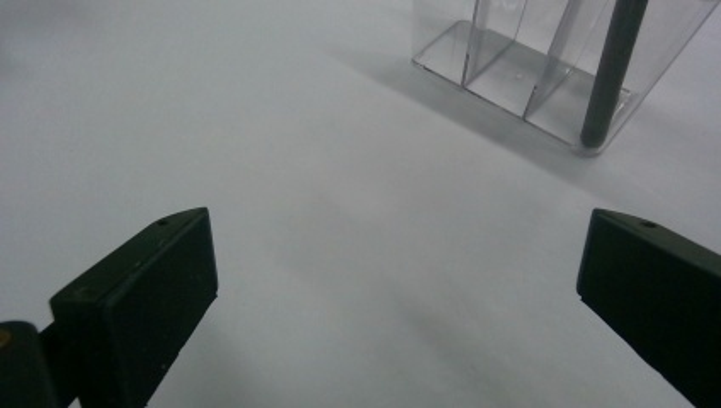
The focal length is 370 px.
- Looking at this photo, what's the depth of the organizer at <517, 70>?
- 0.204 m.
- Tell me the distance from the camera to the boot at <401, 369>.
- No boot in this image.
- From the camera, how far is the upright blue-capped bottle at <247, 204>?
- No upright blue-capped bottle visible.
